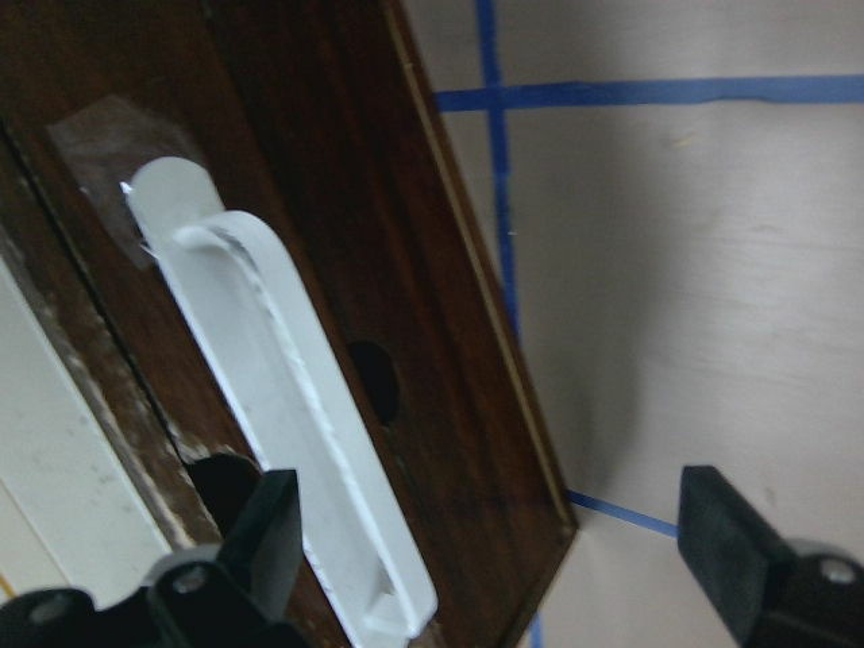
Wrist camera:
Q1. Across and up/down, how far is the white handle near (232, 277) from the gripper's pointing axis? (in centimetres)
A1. You'd move 7.9 cm left and 4.3 cm up.

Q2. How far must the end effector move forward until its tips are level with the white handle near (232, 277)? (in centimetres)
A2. The white handle near (232, 277): 5.0 cm.

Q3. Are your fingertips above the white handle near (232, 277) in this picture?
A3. No.

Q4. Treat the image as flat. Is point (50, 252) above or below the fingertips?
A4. Point (50, 252) appears above the fingertips in the image.

